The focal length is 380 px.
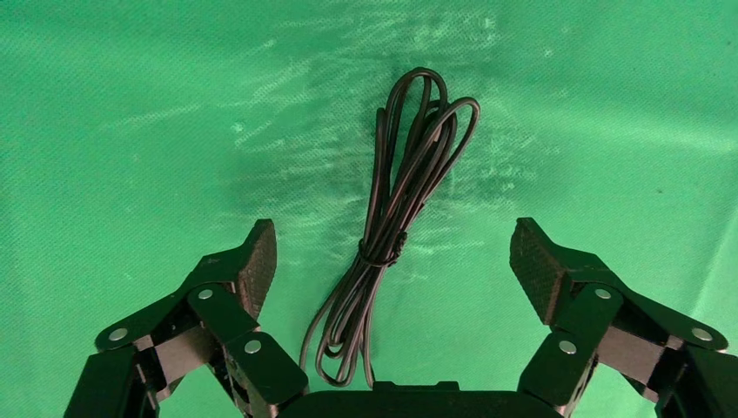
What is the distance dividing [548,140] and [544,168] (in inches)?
0.49

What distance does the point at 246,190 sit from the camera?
6.43 inches

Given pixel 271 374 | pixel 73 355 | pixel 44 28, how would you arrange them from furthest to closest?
1. pixel 73 355
2. pixel 44 28
3. pixel 271 374

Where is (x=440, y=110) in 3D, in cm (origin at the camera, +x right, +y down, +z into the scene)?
(2.8, -4.2, 15.5)

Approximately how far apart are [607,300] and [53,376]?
0.777 feet

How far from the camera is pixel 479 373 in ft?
0.657

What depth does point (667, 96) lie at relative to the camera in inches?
6.59

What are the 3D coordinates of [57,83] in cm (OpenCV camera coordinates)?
(-12.2, -5.0, 14.6)

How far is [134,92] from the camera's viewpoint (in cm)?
14.9

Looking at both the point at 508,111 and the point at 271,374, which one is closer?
the point at 271,374

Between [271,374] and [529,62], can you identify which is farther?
[529,62]

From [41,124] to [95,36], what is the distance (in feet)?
0.138

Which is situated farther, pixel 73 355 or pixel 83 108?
pixel 73 355

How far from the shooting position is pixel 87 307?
0.173 meters

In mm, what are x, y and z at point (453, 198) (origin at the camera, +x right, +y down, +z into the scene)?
(37, -7, 172)

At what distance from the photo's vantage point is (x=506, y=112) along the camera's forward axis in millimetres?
163

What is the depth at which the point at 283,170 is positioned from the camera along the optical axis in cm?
16.2

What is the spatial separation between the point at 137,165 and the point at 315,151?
2.92 inches

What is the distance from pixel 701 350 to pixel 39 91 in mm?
225

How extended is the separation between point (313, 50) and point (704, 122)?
0.585 feet

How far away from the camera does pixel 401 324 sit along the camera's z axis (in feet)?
0.617

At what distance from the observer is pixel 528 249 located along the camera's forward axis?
0.136 metres

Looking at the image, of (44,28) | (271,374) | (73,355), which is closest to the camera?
(271,374)
